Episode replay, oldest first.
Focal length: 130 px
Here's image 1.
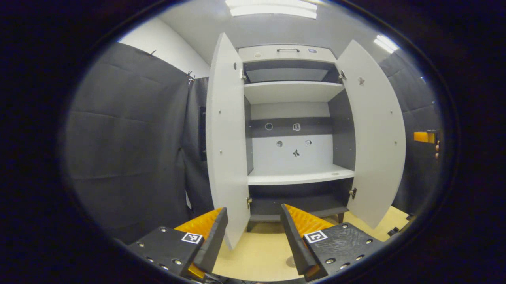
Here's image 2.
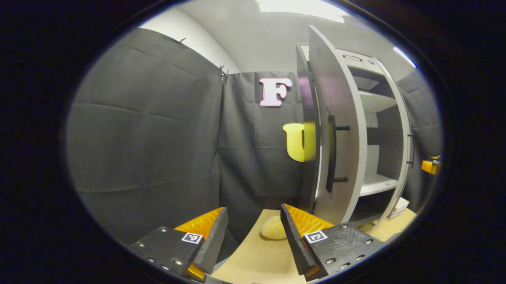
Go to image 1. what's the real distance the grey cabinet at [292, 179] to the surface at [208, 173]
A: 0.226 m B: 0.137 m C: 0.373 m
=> C
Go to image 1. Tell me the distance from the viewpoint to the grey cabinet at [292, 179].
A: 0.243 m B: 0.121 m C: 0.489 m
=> C
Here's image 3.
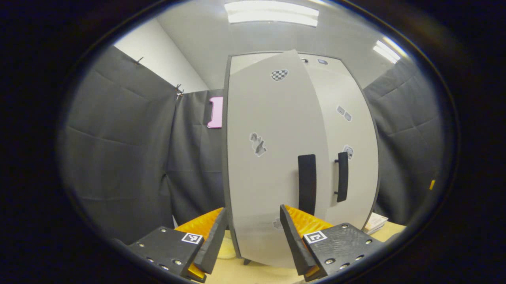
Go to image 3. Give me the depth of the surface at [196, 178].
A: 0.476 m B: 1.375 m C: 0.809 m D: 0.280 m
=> C
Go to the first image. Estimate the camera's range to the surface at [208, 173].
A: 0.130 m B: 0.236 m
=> B
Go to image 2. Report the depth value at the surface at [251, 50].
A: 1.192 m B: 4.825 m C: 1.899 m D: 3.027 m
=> C
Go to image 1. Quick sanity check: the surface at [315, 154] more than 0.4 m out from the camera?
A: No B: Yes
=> B
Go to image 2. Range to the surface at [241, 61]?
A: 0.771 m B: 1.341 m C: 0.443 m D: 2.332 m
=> D
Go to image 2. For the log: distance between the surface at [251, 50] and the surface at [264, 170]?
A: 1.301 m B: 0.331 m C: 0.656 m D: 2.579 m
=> D
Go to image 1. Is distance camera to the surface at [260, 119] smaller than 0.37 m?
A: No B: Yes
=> A
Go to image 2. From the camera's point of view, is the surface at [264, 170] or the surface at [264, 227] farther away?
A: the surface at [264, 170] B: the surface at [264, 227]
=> A
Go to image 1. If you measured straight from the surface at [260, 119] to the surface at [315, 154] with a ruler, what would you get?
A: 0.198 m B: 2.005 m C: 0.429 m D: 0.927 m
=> C
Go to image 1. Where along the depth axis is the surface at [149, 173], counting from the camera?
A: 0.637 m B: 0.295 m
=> A
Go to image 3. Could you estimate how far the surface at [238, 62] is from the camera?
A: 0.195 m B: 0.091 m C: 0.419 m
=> C
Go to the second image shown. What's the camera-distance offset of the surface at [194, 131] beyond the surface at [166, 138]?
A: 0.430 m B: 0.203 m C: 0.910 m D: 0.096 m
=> B
